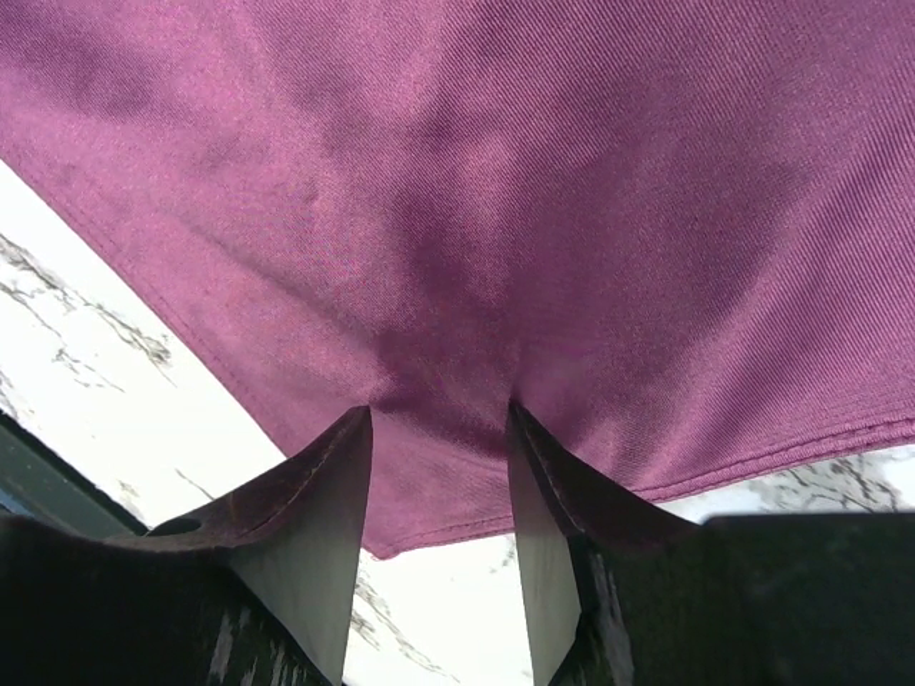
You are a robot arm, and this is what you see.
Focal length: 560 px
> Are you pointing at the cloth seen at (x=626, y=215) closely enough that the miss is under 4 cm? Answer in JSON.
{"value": false}
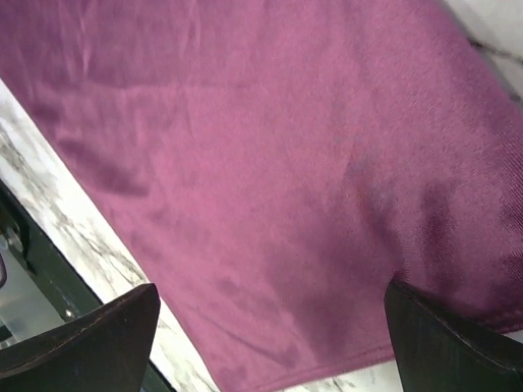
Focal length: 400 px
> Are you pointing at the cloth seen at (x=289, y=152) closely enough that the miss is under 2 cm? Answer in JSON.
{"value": false}
